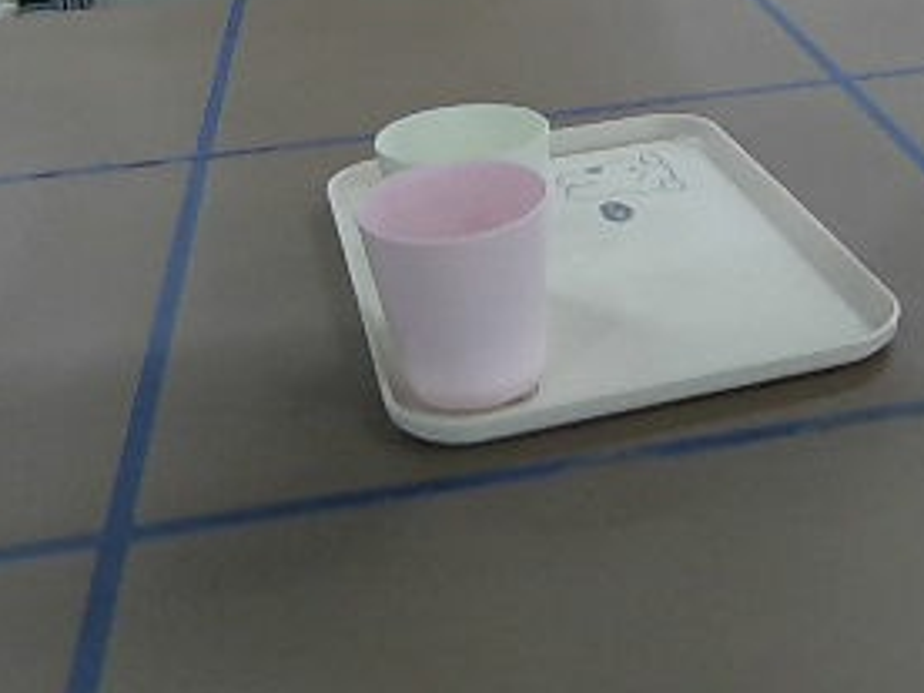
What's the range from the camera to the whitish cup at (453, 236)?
around 64.5 centimetres
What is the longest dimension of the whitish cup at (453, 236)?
around 10.2 centimetres
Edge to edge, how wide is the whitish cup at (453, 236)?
around 6.5 centimetres
